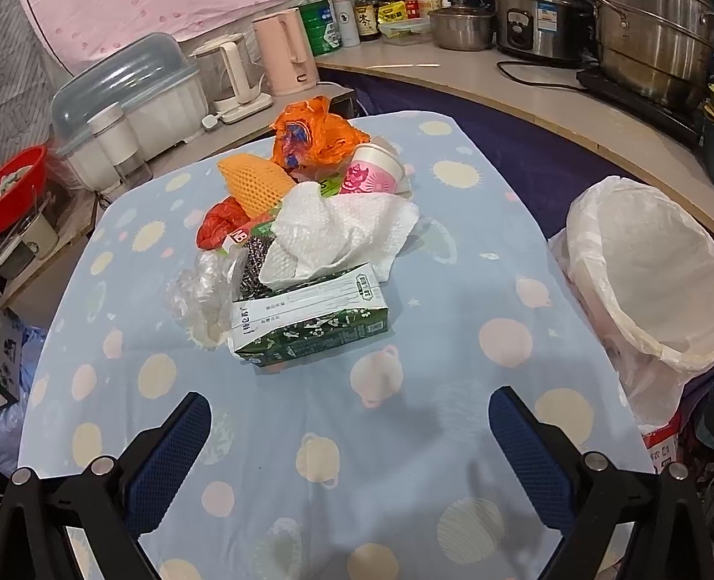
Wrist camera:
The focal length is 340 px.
Prompt: How much distance lies between the blue dotted bench seen at column 402, row 386 and the spot at pixel column 392, row 50, point to point?
Response: Approx. 91.3 cm.

Prompt: How much distance lies between the spot at pixel column 420, row 121 and the spot at pixel column 245, row 120, point to point?
Response: Approx. 46.4 cm.

Prompt: How much distance lies between the spot at pixel column 328, row 555 and the spot at pixel column 281, row 333, point to point?
Response: Approx. 16.8 cm.

Prompt: How much distance lies between the spot at pixel column 486, row 380 and the spot at pixel column 221, row 49, point to point?
Response: Approx. 85.2 cm.

Prompt: Is the spot at pixel column 328, row 555 farther from the camera than the spot at pixel column 281, row 333? (Y/N)
Response: N.

